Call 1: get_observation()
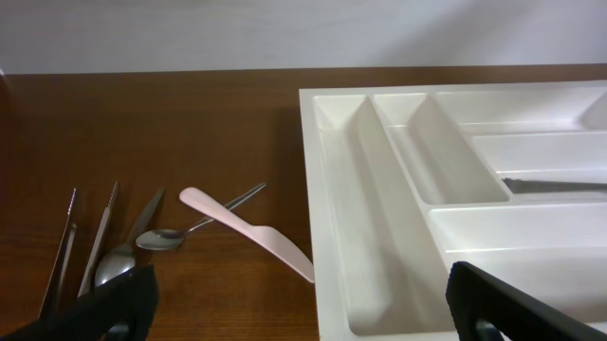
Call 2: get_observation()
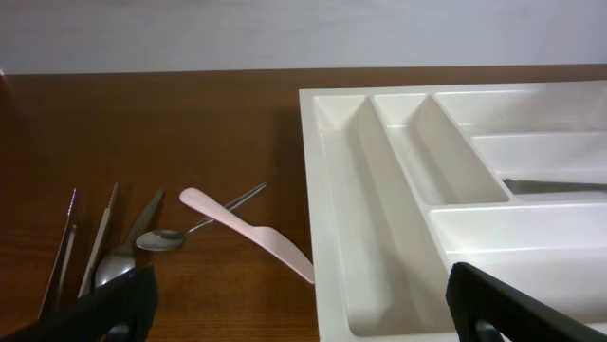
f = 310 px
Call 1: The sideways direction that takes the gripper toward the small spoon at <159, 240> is left.
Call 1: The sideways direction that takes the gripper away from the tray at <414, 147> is left.
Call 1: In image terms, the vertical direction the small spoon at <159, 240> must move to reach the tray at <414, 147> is up.
